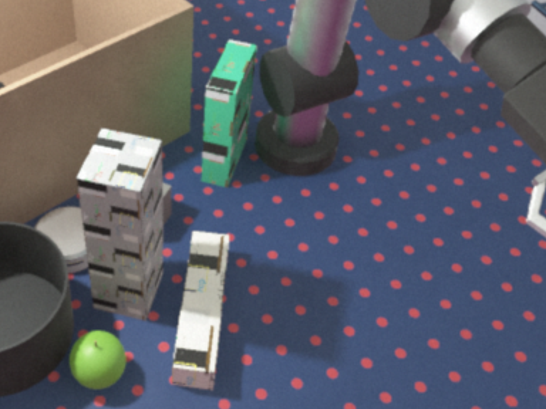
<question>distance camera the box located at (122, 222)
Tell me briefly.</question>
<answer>Roughly 711 millimetres.</answer>
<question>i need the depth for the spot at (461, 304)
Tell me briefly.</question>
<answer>Roughly 912 millimetres from the viewpoint.</answer>
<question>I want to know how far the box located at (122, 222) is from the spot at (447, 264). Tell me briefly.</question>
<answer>approx 438 millimetres</answer>
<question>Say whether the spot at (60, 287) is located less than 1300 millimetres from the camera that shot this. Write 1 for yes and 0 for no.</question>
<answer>1</answer>
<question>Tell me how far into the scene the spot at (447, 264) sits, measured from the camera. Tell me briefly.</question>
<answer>The depth is 949 millimetres.</answer>
